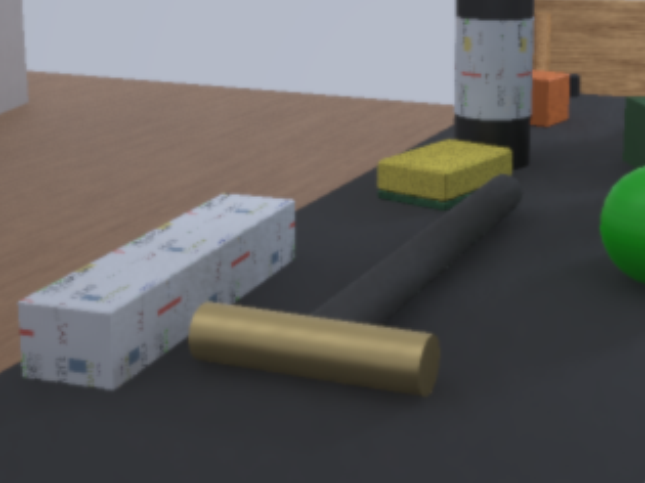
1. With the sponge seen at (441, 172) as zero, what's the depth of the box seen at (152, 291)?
-0.237 meters
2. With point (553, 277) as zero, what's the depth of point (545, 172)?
0.232 meters
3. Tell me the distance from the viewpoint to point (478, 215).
0.711 meters
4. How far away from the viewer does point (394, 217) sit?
0.785 meters
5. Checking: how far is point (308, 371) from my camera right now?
0.531 meters
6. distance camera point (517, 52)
0.880 meters
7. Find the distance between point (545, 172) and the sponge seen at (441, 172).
0.138 meters
